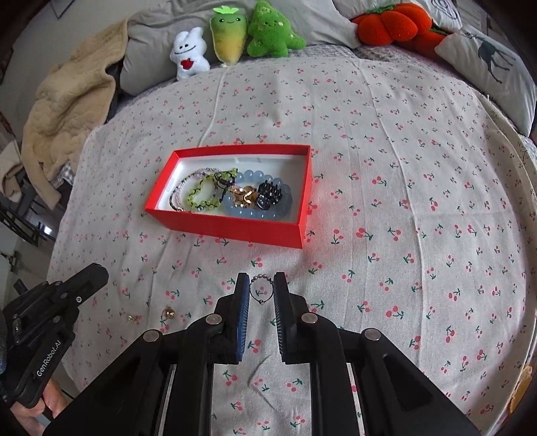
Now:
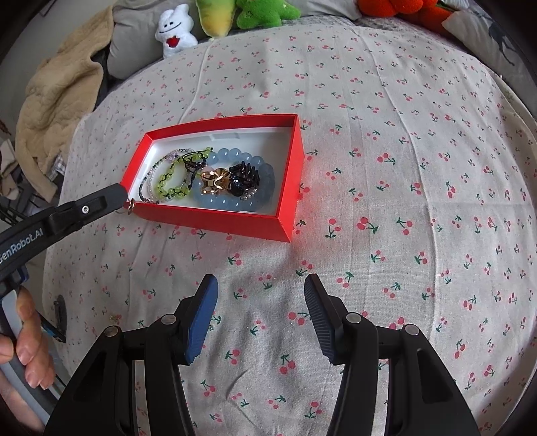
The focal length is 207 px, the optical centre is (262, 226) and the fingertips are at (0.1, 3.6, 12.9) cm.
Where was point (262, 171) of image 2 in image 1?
[282, 190]
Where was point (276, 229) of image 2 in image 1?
[295, 236]
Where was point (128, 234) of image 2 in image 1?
[151, 241]
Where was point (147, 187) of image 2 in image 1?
[176, 199]
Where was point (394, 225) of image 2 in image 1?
[385, 233]
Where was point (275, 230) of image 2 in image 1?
[294, 236]
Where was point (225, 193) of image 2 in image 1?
[252, 207]
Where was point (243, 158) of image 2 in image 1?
[266, 179]
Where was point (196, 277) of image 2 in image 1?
[222, 277]
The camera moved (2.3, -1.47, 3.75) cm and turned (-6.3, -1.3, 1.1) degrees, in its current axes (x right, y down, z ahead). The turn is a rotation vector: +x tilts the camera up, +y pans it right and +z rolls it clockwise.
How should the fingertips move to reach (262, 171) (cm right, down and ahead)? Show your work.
In image 1: (282, 190)
Lens distortion: small
Without the rotation = (282, 190) rotated by (6.3, 1.3, -1.1) degrees = (286, 165)
Disparity in x = 286 - 262 = 24 px
Pixels from centre = 286 - 262 = 24 px
Depth = (focal length × move right - pixels from centre × move ahead) / disparity = (207 × 2.3 - 24 × 3.75) / 24 = (476.1 - 90) / 24 = 386.1 / 24 = 16.1 cm
Right of the camera = (x - centre x) × depth / focal length = (262 - 262) × 16.1 / 207 = 0.0 cm
Down from the camera = (y - centre y) × depth / focal length = (171 - 226) × 16.1 / 207 = -4.3 cm
Offset = (right, down, depth) - fingertips = (0.0, -4.3, 16.1) - (0.1, 3.6, 12.9) = (-0.1, -7.9, 3.2) cm
Between the fingers? no
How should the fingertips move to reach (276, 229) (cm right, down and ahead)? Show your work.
In image 1: (295, 236)
Lens distortion: small
Without the rotation = (295, 236) rotated by (6.3, 1.3, -1.1) degrees = (300, 213)
Disparity in x = 300 - 276 = 24 px
Pixels from centre = 300 - 262 = 38 px
Depth = (focal length × move right - pixels from centre × move ahead) / disparity = (207 × 2.3 - 38 × 3.75) / 24 = (476.1 - 142.5) / 24 = 333.6 / 24 = 13.9 cm
Right of the camera = (x - centre x) × depth / focal length = (276 - 262) × 13.9 / 207 = 0.9 cm
Down from the camera = (y - centre y) × depth / focal length = (229 - 226) × 13.9 / 207 = 0.2 cm
Offset = (right, down, depth) - fingertips = (0.9, 0.2, 13.9) - (0.1, 3.6, 12.9) = (0.8, -3.4, 1.0) cm
Between the fingers? no
